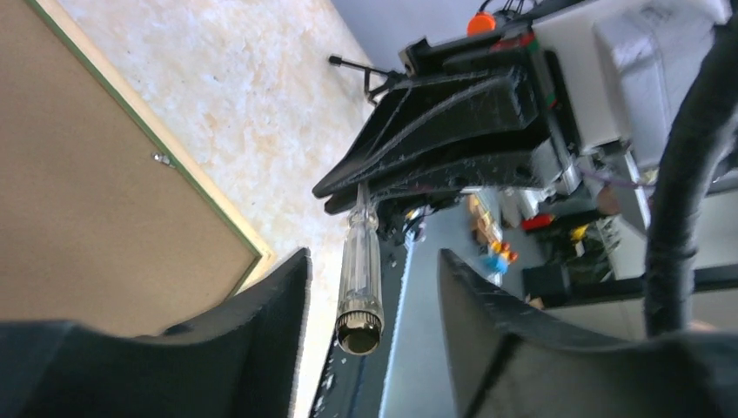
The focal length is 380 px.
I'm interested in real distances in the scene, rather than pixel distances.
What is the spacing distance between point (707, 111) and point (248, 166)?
1.384 feet

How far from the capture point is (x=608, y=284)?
3904 mm

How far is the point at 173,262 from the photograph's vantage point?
1.092ft

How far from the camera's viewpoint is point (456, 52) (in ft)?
0.60

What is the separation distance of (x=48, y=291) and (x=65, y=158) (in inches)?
3.95

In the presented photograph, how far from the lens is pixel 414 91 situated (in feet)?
0.66

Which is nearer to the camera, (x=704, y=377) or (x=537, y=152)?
(x=704, y=377)

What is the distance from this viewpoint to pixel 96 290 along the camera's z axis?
0.917 ft

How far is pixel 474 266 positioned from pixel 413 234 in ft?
1.00

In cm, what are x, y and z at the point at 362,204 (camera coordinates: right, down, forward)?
(-0.6, -0.2, 19.0)

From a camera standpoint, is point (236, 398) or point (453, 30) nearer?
point (236, 398)

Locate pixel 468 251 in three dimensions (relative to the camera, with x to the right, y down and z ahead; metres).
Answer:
(0.239, 0.108, 0.963)

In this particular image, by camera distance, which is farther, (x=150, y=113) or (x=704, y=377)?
(x=150, y=113)

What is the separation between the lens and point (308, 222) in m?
0.51

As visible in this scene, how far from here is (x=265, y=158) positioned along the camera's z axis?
47.0 centimetres

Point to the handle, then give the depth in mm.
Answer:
(361, 270), 142 mm

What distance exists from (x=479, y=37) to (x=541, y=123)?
1.94 inches

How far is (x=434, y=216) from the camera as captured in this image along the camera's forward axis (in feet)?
2.74
